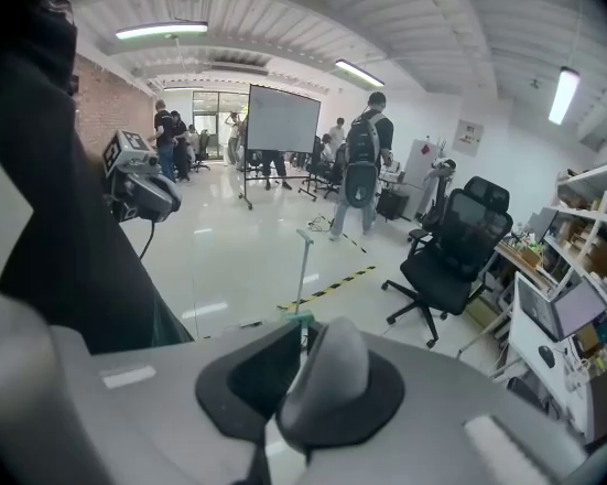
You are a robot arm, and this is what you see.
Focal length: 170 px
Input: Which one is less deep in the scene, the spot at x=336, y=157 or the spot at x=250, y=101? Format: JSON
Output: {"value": "spot at x=250, y=101"}
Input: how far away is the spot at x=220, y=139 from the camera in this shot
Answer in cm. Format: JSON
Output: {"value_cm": 528}
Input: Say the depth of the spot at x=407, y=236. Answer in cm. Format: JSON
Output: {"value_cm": 240}
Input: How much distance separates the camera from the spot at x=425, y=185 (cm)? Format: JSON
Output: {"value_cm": 254}
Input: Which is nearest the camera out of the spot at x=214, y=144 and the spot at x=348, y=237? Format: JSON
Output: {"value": "spot at x=348, y=237"}
